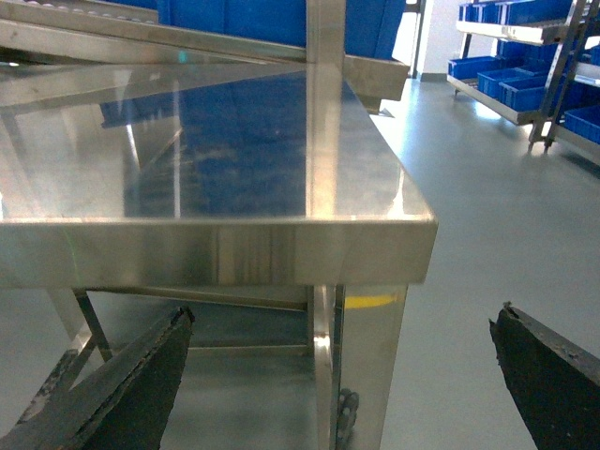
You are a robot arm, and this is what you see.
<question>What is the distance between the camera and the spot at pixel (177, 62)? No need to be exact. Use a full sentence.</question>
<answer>The spot at pixel (177, 62) lies at roughly 0.68 m from the camera.</answer>
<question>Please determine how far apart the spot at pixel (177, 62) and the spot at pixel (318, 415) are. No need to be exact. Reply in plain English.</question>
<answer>Straight-line distance, the spot at pixel (177, 62) to the spot at pixel (318, 415): 0.79 m.</answer>
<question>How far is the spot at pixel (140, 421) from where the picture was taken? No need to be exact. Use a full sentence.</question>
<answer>Relative to the camera, the spot at pixel (140, 421) sits at a depth of 0.08 m.</answer>
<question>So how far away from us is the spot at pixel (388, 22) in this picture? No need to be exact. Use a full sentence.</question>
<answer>The camera is separated from the spot at pixel (388, 22) by 0.70 m.</answer>
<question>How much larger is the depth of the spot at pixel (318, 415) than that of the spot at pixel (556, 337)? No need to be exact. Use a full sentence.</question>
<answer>The front-to-back separation from the spot at pixel (556, 337) back to the spot at pixel (318, 415) is 0.76 m.</answer>
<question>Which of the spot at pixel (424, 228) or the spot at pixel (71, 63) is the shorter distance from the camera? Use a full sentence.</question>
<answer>Out of the spot at pixel (424, 228) and the spot at pixel (71, 63), closest to the camera is the spot at pixel (424, 228).</answer>
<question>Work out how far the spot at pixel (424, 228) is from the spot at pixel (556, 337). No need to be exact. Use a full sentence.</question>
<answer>The distance of the spot at pixel (424, 228) from the spot at pixel (556, 337) is about 0.11 m.</answer>
